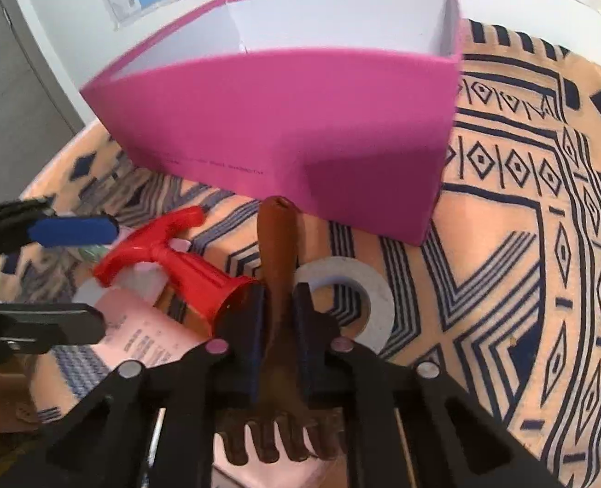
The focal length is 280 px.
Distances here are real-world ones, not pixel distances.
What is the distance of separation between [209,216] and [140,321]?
92 millimetres

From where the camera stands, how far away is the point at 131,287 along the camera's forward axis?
0.152 m

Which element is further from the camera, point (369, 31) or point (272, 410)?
point (369, 31)

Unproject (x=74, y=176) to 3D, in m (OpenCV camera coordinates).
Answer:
(-0.301, -0.085, 0.282)

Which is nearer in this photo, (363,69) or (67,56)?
(363,69)

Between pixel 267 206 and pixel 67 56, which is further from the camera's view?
pixel 67 56

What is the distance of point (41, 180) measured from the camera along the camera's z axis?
311mm

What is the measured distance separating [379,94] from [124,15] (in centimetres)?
73.6

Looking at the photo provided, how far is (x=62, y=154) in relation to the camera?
0.342 meters

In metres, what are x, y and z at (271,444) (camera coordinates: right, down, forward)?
(-0.010, 0.082, 0.093)

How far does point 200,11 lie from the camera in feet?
0.792

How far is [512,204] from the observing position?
0.473ft

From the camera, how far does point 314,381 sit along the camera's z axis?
0.071 metres

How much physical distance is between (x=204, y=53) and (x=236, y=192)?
0.754 ft

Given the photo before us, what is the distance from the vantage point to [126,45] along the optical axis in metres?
0.501

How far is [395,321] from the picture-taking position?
0.128 metres

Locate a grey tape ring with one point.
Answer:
[362, 299]

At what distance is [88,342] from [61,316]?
0.015m
